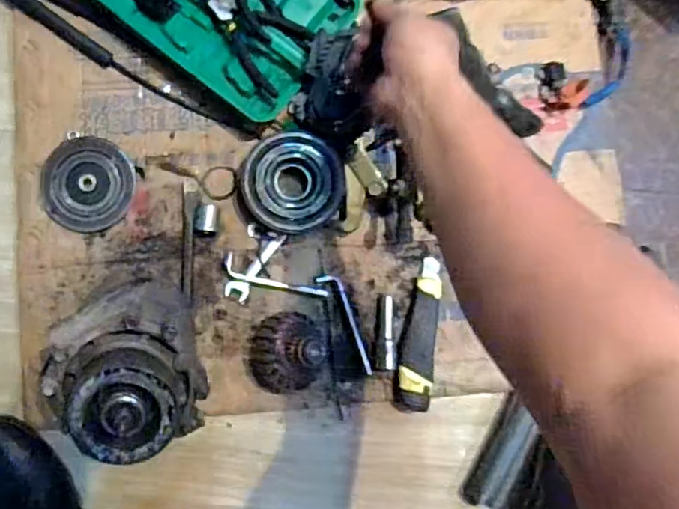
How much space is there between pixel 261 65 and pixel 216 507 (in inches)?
19.16

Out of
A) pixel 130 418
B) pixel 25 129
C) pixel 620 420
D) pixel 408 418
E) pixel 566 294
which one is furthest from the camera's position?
pixel 408 418

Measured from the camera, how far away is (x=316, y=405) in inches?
26.73

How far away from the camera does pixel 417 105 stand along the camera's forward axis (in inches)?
17.42

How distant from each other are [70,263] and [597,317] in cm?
50.0

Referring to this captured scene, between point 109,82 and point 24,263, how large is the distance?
0.743ft

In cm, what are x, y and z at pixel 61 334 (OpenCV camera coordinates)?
(-23.0, 6.6, 46.6)

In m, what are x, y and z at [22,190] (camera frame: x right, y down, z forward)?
(-0.351, -0.069, 0.601)

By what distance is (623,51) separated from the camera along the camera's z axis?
77.2cm

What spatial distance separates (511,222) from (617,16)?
527 millimetres

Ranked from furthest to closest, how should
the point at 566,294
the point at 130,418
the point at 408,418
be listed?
1. the point at 408,418
2. the point at 130,418
3. the point at 566,294

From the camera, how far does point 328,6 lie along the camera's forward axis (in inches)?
26.45

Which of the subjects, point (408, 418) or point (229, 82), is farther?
point (408, 418)

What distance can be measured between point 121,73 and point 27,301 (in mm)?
277

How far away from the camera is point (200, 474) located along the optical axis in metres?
0.651

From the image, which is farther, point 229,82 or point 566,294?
point 229,82

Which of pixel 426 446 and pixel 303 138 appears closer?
pixel 303 138

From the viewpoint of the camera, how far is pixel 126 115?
24.96 inches

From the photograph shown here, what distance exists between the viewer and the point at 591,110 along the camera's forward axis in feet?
2.497

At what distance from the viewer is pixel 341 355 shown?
67.9 cm

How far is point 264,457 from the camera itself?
26.22 inches

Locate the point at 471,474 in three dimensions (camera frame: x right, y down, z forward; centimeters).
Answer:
(13.3, 23.3, 71.6)

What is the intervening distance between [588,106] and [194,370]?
56.0cm
